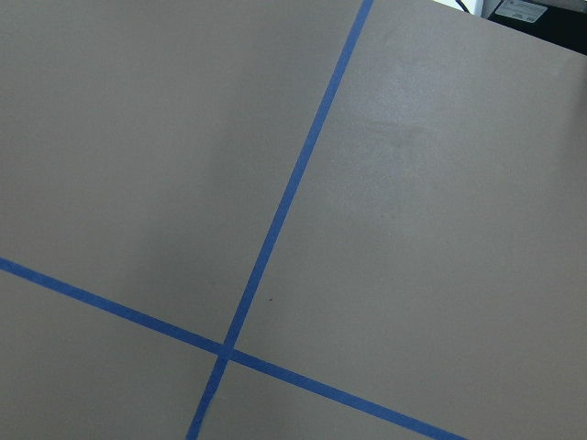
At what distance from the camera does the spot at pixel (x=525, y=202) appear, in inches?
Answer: 16.1 in.
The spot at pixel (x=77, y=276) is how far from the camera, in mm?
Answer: 387 mm.
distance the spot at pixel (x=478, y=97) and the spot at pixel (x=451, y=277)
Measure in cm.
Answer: 18.3 cm.
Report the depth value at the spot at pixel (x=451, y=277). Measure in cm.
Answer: 39.7 cm.
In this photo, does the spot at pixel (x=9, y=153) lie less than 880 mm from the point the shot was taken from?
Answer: Yes.
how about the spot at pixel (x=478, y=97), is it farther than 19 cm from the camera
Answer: Yes.
